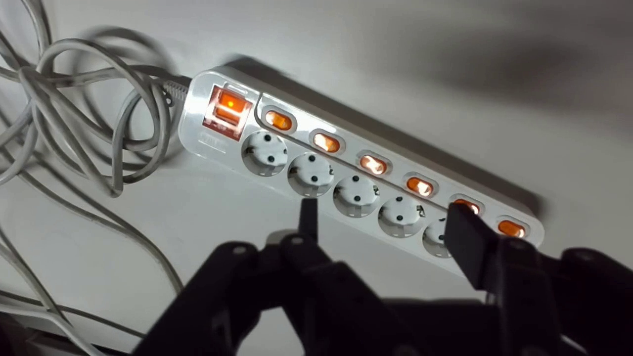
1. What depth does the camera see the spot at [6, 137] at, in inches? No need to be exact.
13
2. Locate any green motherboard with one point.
no green motherboard in view
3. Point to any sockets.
[348, 195]
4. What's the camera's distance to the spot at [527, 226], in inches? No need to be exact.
12
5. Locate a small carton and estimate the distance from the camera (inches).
small carton not found
